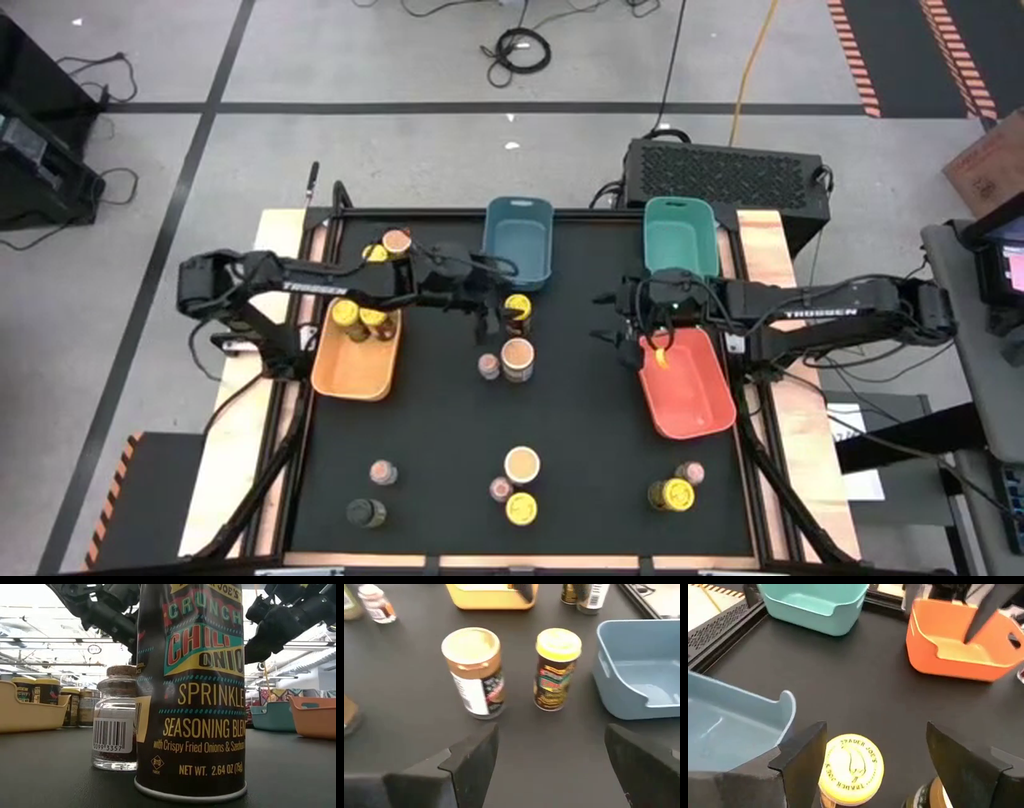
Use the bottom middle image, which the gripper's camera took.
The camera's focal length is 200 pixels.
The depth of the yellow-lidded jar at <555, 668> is 22.9 cm.
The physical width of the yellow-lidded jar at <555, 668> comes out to 4.4 cm.
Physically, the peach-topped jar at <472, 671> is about 11.9 cm in length.
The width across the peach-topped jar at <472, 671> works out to 5.5 cm.
